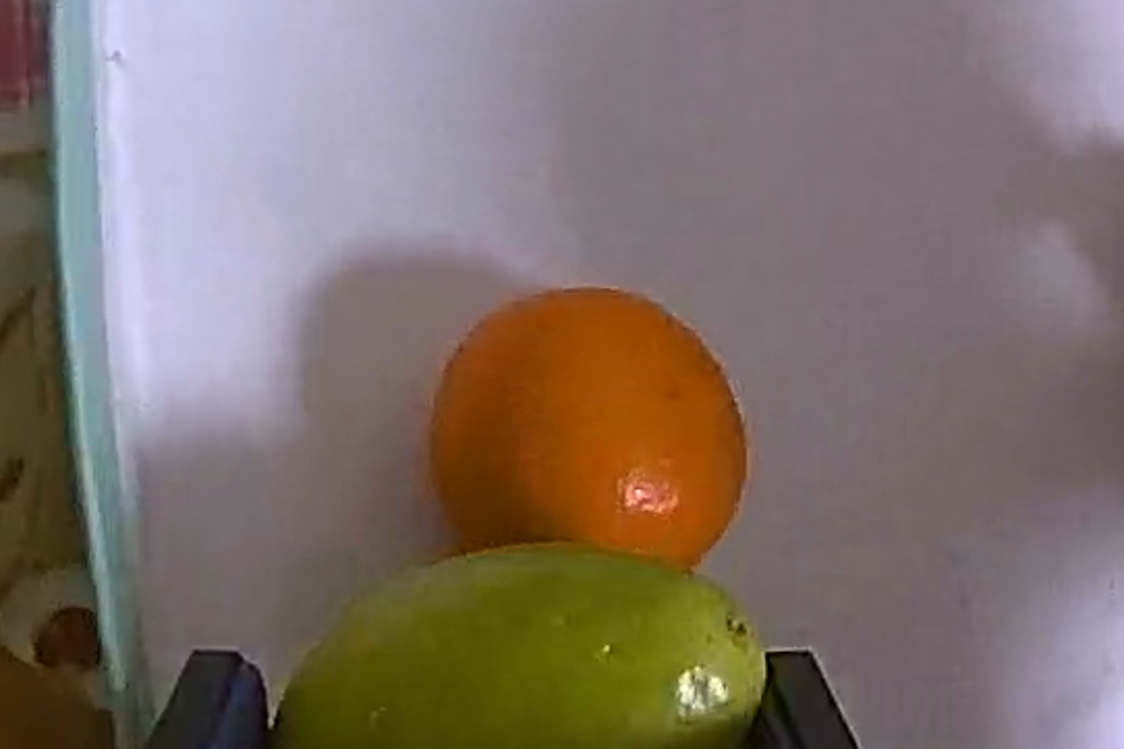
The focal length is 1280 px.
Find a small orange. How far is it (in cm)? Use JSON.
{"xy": [583, 418], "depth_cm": 13.2}
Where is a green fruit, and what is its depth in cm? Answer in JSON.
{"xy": [525, 725], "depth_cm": 10.3}
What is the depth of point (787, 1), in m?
0.196
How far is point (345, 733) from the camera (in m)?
0.106
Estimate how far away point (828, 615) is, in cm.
16.8
